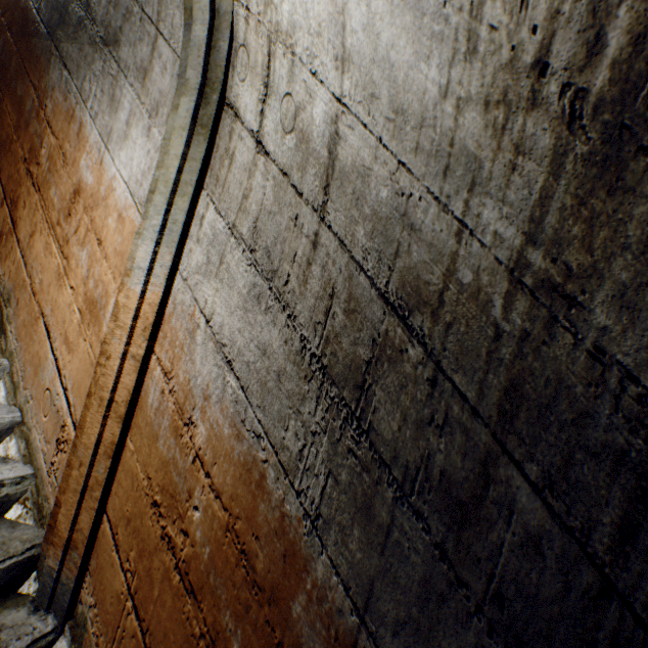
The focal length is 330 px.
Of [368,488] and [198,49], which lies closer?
[368,488]

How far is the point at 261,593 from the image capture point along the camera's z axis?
3.14 feet

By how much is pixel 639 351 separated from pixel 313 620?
1004 mm

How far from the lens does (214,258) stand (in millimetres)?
1203

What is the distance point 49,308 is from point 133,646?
1.48 metres

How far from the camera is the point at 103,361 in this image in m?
1.34

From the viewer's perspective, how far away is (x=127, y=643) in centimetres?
115

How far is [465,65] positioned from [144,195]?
1.31 m

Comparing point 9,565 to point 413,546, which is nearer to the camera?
point 413,546

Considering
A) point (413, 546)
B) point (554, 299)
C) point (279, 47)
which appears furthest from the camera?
point (279, 47)

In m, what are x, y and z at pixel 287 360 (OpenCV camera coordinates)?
(-0.11, 0.11, 1.02)

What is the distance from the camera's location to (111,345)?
1291 millimetres

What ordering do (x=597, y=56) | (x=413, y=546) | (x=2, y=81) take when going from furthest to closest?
(x=2, y=81) > (x=413, y=546) > (x=597, y=56)

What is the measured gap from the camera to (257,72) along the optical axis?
116cm

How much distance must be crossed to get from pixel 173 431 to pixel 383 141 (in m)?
1.16

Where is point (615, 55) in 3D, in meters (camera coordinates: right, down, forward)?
(0.42, -0.39, 0.48)

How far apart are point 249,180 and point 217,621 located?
144 centimetres

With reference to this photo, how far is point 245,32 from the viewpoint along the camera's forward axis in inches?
45.9

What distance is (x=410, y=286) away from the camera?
0.85 meters

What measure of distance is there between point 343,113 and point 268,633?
1497 mm

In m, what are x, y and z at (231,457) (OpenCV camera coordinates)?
(-0.30, 0.43, 1.06)

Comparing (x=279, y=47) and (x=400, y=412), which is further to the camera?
(x=279, y=47)

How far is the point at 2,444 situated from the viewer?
1.55m
